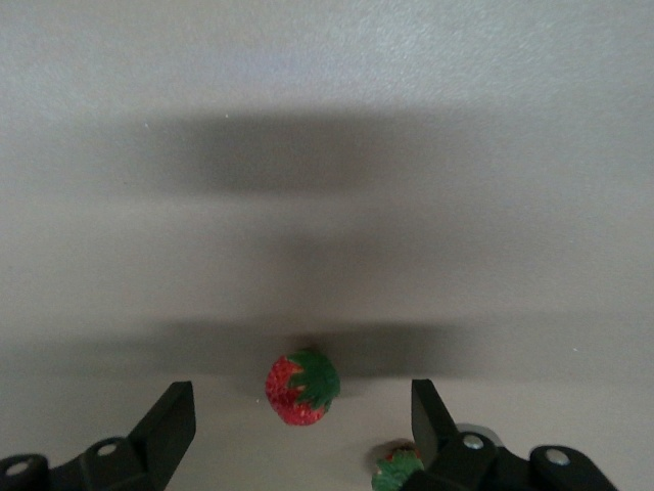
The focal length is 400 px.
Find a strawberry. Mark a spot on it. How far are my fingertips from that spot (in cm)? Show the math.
Where the fingertips would meet: at (303, 391), depth ~ 16.4 cm
Strawberry: at (302, 384), depth ~ 17.0 cm
Ahead = object depth - fingertip depth = 17.0 - 16.4 = 0.6 cm
Right of the fingertips ~ -0.1 cm
Down from the fingertips ~ -0.1 cm
Straight-line distance = sqrt(ahead**2 + right**2 + down**2) = sqrt(0.6**2 + (-0.1)**2 + (-0.1)**2) = 0.6 cm
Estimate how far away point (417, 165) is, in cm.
15.1
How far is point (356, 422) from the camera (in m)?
0.20
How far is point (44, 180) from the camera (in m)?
0.17
